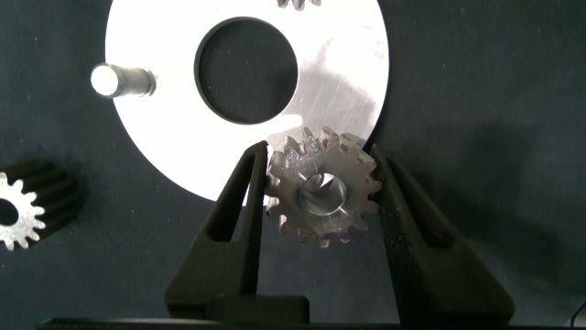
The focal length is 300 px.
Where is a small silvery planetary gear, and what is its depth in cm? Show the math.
Pixel: (308, 166)
Endpoints: (316, 235), (332, 131)
Size in the image = sqrt((332 - 316)^2 + (235 - 131)^2) = 105 px
True size: about 3.9 cm
Distance from the camera = focal length * true size / size in the image = 300 * 3.9 / 105 = 11.1 cm
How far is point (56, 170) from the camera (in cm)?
16.0
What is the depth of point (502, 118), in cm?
15.2
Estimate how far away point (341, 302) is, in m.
0.182
